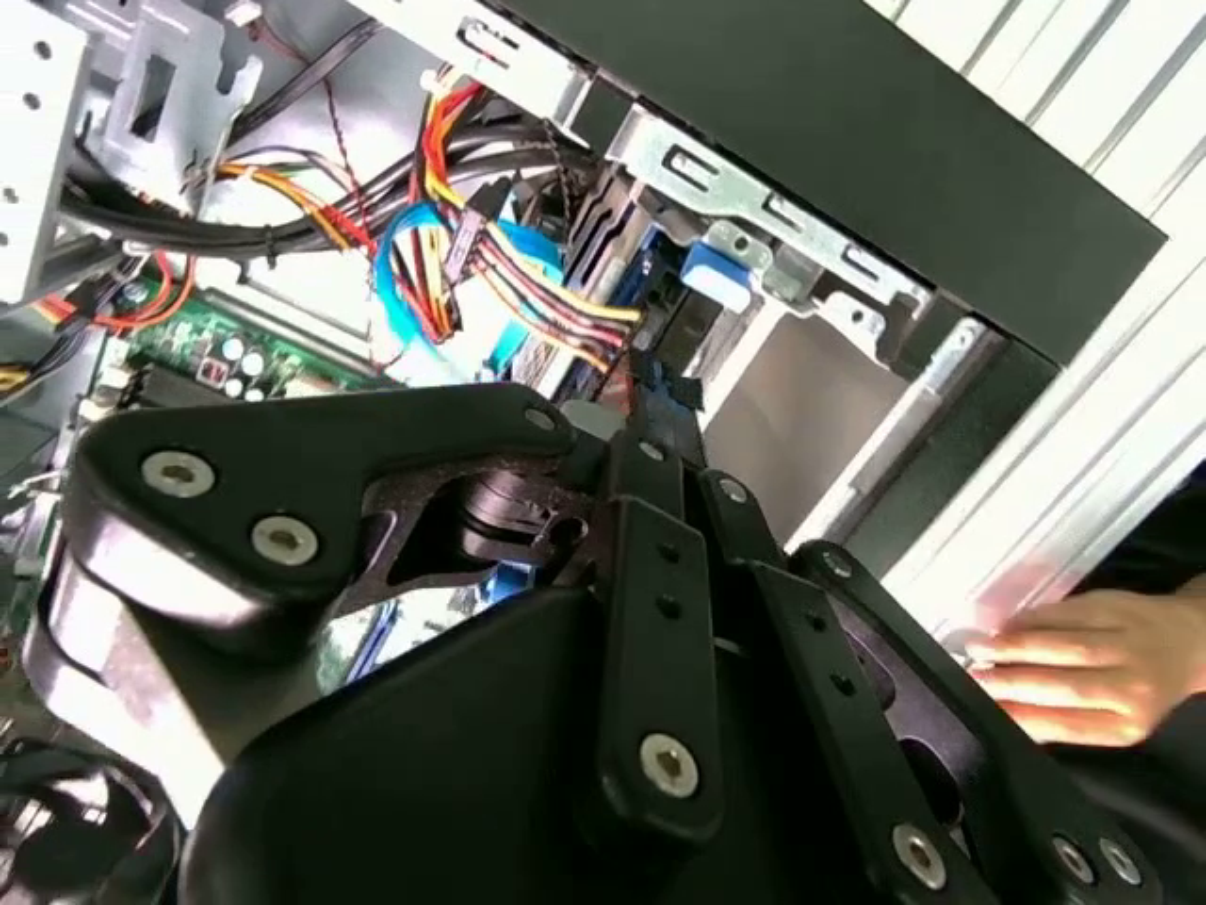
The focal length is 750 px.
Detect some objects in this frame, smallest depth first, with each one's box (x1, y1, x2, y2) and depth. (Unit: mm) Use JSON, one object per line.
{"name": "metal bracket", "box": [352, 0, 590, 126], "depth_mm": 145}
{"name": "metal bracket", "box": [607, 104, 929, 304], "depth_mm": 158}
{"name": "black connector", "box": [443, 177, 513, 287], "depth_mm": 169}
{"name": "metal bracket", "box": [818, 290, 888, 360], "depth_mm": 188}
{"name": "black cable", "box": [62, 123, 539, 256], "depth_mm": 223}
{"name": "black cable", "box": [62, 130, 595, 260], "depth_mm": 240}
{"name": "metal bracket", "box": [89, 0, 262, 213], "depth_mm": 242}
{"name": "black cable", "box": [230, 19, 383, 145], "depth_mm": 275}
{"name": "green circuit board", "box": [128, 292, 381, 402], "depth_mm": 320}

